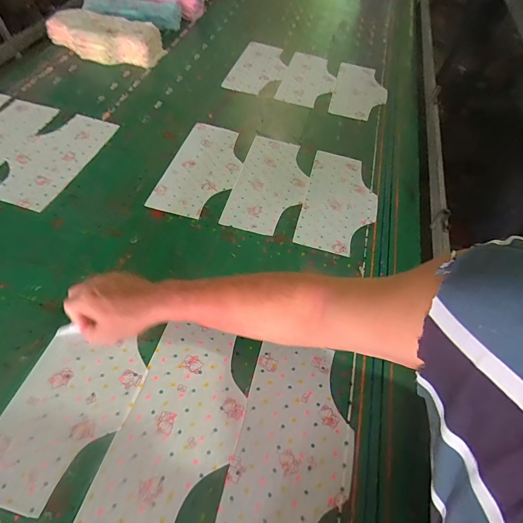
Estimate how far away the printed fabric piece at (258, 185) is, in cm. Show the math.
Edge pixels: (290, 143), (251, 232)
Real size: about 22.9 cm
Size in the image = sqrt((290 - 251)^2 + (232 - 143)^2) = 97 px
Focal length: about 350 px
Depth = focal length * real size / size in the image = 350 * 22.9 / 97 = 82.6 cm
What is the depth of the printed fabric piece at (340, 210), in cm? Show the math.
Edge pixels: (353, 159), (328, 252)
Real size: about 22.5 cm
Size in the image = sqrt((353 - 328)^2 + (252 - 159)^2) = 96 px
Depth = focal length * real size / size in the image = 350 * 22.5 / 96 = 82.0 cm
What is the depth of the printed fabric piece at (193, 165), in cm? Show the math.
Edge pixels: (230, 130), (176, 214)
Real size: about 24.1 cm
Size in the image = sqrt((230 - 176)^2 + (214 - 130)^2) = 100 px
Depth = focal length * real size / size in the image = 350 * 24.1 / 100 = 84.3 cm
